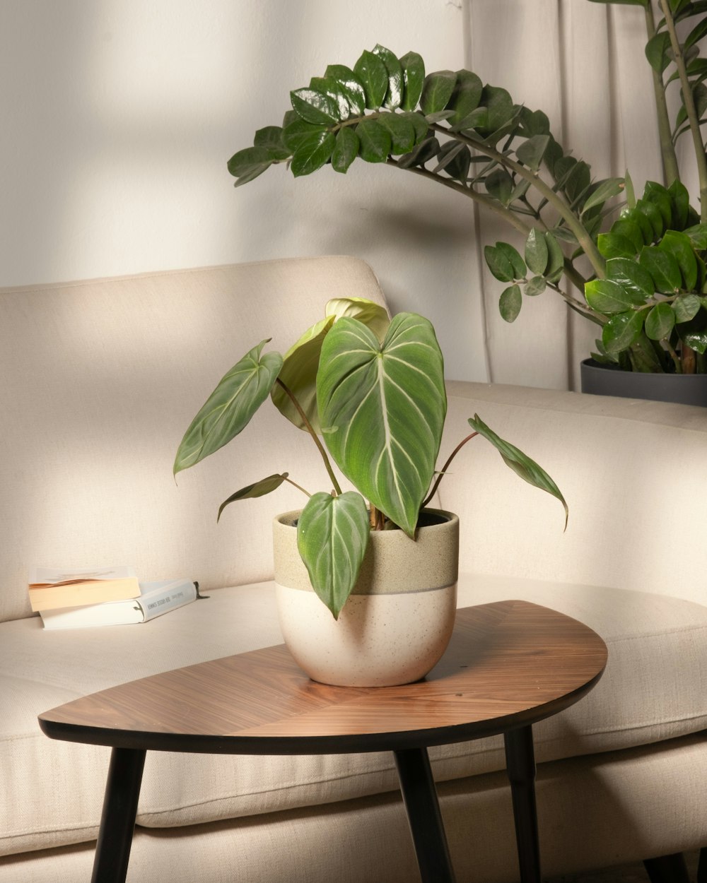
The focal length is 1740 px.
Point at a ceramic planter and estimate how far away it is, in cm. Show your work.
Pixel: (374, 608)
Endpoints: (283, 636), (455, 578)
Span in pixels = sqrt((455 - 283)^2 + (636 - 578)^2) = 182 px
True span: about 21.1 cm
Distance from the camera = focal length * true span / span in pixels = 1740 * 21.1 / 182 = 201.7 cm
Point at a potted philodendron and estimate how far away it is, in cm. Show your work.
Pixel: (386, 502)
Endpoints: (331, 301), (384, 682)
Span in pixels = sqrt((384 - 331)^2 + (682 - 301)^2) = 385 px
True span: about 44.2 cm
Distance from the camera = focal length * true span / span in pixels = 1740 * 44.2 / 385 = 199.8 cm
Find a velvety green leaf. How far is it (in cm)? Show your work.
Pixel: (384, 412)
Endpoints: (361, 323), (409, 535)
Span in pixels = sqrt((409 - 361)^2 + (535 - 323)^2) = 217 px
True span: about 24.3 cm
Distance from the camera = focal length * true span / span in pixels = 1740 * 24.3 / 217 = 194.8 cm
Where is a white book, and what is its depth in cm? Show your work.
Pixel: (126, 607)
Endpoints: (43, 624), (197, 590)
Span in pixels = sqrt((197 - 43)^2 + (624 - 590)^2) = 158 px
True span: about 25.6 cm
Distance from the camera = focal length * true span / span in pixels = 1740 * 25.6 / 158 = 281.9 cm
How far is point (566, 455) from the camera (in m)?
3.04
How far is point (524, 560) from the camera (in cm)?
309.2
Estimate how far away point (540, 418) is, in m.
3.15
